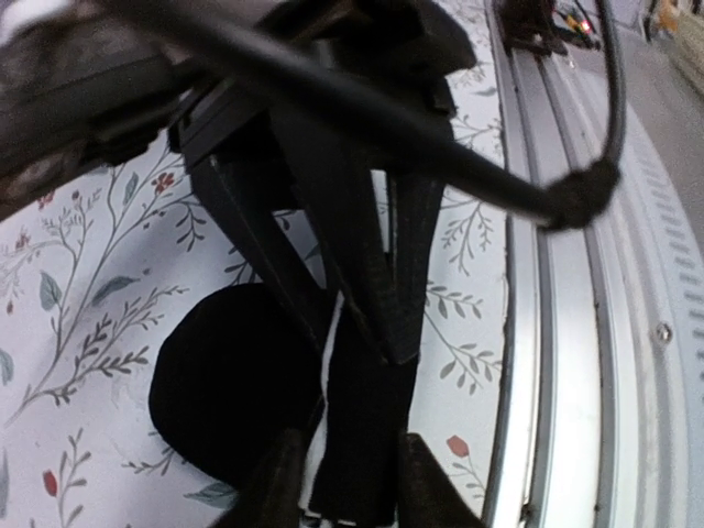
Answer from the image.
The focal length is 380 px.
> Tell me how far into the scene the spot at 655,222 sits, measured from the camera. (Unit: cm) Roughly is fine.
17 cm.
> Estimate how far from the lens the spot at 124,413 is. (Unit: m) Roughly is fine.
The camera is 0.12 m from the spot at 124,413.
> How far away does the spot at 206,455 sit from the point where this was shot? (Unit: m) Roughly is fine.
Depth: 0.11 m.
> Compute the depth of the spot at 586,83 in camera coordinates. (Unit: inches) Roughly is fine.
Approximately 10 in.
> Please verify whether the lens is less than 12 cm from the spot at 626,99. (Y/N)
N.
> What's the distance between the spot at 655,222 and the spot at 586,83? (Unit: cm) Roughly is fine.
The distance is about 17 cm.
